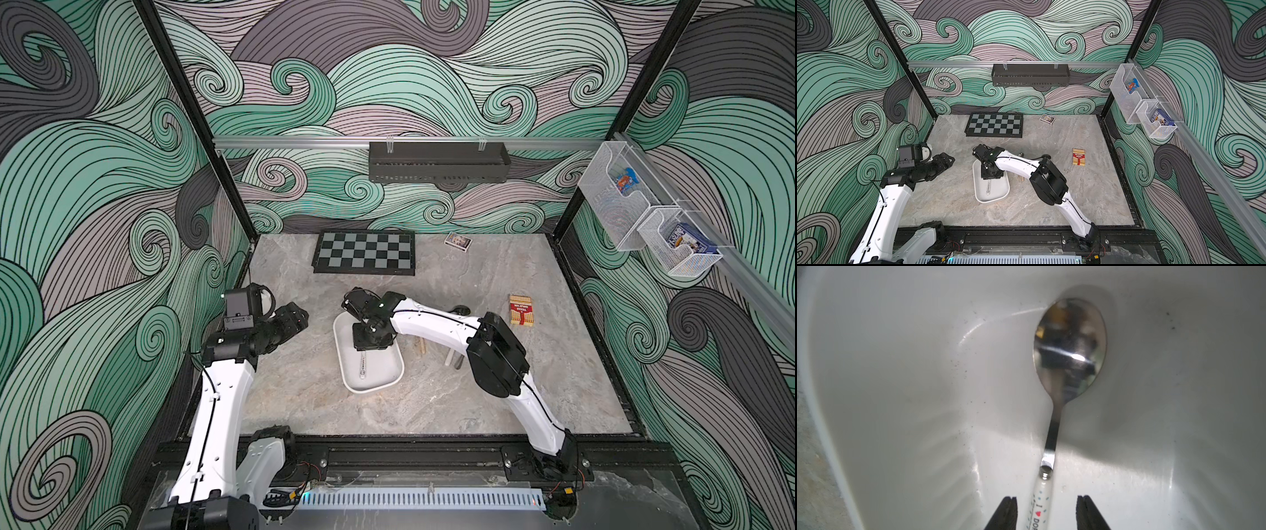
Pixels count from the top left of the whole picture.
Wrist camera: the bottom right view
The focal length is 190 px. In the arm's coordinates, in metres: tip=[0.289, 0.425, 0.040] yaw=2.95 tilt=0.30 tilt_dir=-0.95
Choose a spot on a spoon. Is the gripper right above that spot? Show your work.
Spoon: at (1070, 350)
Spot straight below the gripper: (1053, 470)
Error right in the image ~ 0.009 m
Error up in the image ~ 0.072 m
Image right, in the arm's axes = (cos(yaw), sin(yaw)) = (cos(2.95), sin(2.95)) = (-0.982, 0.190)
Image up, in the arm's axes = (-sin(yaw), cos(yaw)) = (-0.190, -0.982)
Move = error right * image right + error up * image up = 0.009 * (-0.982, 0.190) + 0.072 * (-0.190, -0.982) = (-0.023, -0.069) m
Target = tip + move = (0.289, 0.425) + (-0.023, -0.069) = (0.266, 0.356) m
Distance to move = sqrt((-0.023)**2 + (-0.069)**2) = 0.073 m
Lined up (within 0.02 m)? 0.073 >= 0.02, so no
